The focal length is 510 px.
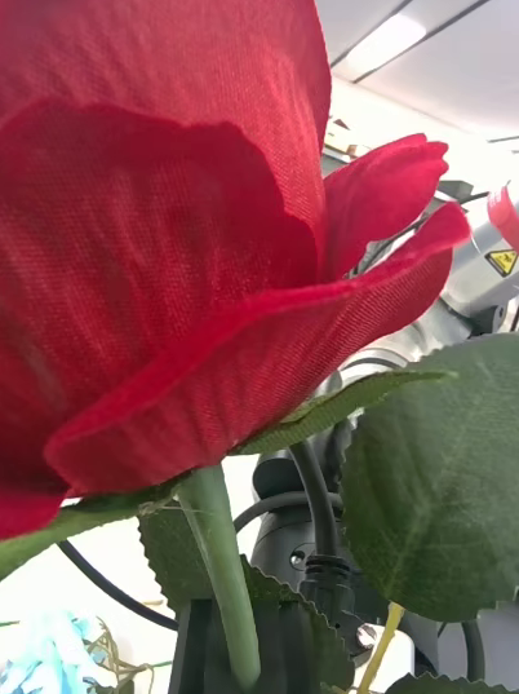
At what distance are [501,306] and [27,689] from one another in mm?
443

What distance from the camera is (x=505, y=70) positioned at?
376.6 centimetres

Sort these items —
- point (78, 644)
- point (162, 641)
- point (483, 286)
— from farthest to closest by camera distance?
1. point (162, 641)
2. point (483, 286)
3. point (78, 644)

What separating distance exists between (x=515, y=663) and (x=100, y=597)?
181.8 centimetres

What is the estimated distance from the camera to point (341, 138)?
16.716ft

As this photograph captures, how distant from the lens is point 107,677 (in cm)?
33.9

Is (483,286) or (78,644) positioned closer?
(78,644)

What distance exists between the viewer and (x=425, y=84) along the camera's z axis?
14.731 ft

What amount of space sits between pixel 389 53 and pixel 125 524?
15.403 feet

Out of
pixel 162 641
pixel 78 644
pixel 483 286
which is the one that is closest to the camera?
pixel 78 644

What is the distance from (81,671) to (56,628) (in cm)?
3.6

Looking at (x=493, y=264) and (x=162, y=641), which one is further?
(x=162, y=641)

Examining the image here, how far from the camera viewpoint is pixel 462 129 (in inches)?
195.67

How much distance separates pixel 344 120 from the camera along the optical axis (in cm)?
508.8

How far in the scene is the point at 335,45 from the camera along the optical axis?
178.48 inches

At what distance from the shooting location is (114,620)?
0.473 metres

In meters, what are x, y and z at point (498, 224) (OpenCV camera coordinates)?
(0.175, -0.090, 0.375)

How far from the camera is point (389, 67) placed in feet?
14.780

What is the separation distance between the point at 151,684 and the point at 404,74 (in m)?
5.043

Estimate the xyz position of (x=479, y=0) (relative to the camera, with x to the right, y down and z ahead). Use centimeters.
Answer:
(135.9, -214.1, 318.6)

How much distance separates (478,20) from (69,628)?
4.124 metres

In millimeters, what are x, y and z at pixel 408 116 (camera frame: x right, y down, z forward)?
(1455, -2247, 5011)
